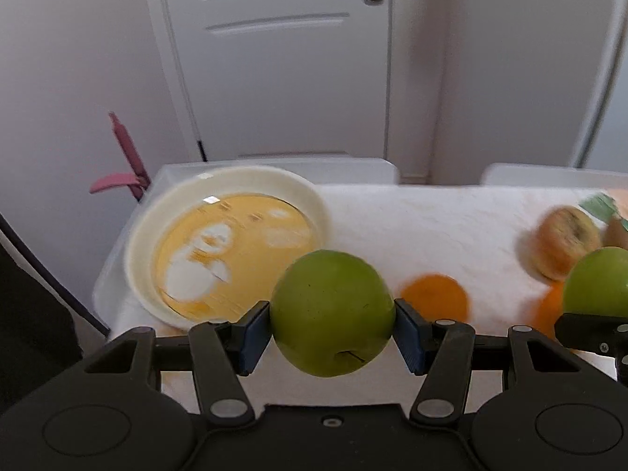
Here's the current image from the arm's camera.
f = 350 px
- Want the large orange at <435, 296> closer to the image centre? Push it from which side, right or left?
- right
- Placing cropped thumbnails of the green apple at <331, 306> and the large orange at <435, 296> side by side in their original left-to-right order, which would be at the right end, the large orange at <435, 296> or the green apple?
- the large orange
